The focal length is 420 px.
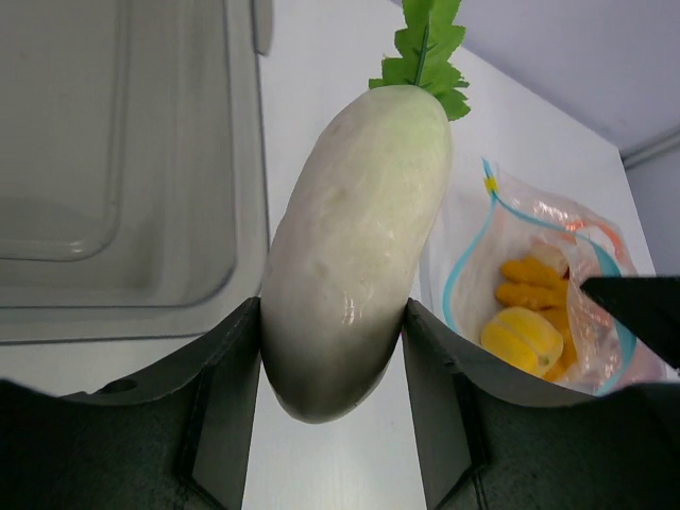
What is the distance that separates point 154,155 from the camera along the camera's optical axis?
280 mm

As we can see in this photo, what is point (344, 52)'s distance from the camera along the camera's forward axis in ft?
1.396

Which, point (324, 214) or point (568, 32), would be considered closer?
point (324, 214)

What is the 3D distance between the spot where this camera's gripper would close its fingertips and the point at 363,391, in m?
0.031

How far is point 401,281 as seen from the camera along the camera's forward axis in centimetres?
13.0

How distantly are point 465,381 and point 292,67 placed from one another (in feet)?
1.203

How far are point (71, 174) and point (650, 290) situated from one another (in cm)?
38.2

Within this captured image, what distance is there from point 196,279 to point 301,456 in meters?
0.133

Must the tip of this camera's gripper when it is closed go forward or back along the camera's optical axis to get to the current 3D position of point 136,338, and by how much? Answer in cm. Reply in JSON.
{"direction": "forward", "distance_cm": 8.8}

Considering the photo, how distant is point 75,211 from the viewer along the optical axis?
0.242m

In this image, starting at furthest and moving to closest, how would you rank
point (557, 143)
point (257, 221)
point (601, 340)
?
point (557, 143) > point (601, 340) > point (257, 221)

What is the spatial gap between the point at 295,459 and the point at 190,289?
128mm

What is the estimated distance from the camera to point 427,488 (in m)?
0.111

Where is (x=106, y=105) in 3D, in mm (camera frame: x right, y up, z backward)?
(-156, 102, -272)

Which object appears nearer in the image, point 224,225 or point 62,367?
point 62,367

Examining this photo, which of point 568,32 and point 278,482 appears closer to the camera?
point 278,482

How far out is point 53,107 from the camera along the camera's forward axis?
9.99 inches

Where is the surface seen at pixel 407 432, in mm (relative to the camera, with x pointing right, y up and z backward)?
(50, -133, -315)

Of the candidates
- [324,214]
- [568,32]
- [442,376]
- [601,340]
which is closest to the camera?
[442,376]

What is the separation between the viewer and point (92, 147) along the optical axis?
259 millimetres

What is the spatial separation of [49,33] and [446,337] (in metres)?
0.318

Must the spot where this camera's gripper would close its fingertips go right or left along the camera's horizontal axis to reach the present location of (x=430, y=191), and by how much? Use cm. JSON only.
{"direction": "right", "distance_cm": 3.2}

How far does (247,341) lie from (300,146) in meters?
0.264

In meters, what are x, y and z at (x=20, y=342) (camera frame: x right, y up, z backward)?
(-0.163, -0.043, -0.208)

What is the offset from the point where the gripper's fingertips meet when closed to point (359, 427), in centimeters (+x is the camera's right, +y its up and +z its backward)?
(1.5, -10.1, -14.5)

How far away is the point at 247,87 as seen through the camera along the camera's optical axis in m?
0.231

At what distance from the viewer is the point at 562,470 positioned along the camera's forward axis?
0.051 m
